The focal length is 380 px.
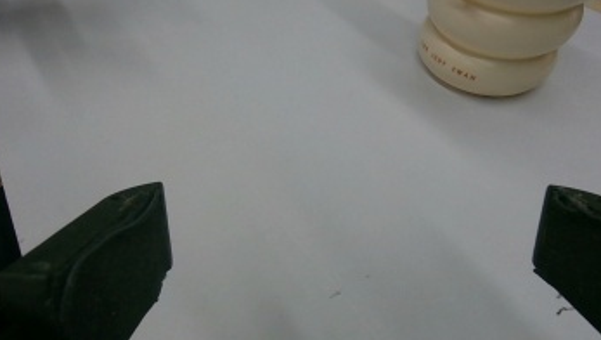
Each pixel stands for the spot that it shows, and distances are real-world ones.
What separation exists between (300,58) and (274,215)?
151 millimetres

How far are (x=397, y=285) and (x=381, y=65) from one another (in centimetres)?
18.4

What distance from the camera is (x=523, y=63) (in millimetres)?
247

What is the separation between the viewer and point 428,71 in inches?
11.59

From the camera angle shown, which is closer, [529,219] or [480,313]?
[480,313]

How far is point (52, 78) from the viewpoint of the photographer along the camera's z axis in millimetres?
297

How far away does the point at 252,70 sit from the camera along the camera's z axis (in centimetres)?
29.9

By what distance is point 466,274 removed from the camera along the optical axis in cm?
18.8

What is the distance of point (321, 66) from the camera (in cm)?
30.1

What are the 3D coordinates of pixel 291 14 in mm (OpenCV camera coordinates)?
(-8, -145, 354)

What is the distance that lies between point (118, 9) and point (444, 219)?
1.131ft

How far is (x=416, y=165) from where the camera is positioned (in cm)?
23.4

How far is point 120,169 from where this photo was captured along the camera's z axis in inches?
9.38

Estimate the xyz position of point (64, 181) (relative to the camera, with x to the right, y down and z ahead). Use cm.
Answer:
(-14.2, 0.7, 23.4)

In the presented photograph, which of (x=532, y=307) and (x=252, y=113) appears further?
(x=252, y=113)

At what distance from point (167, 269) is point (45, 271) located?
31 mm

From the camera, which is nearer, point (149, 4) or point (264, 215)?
point (264, 215)
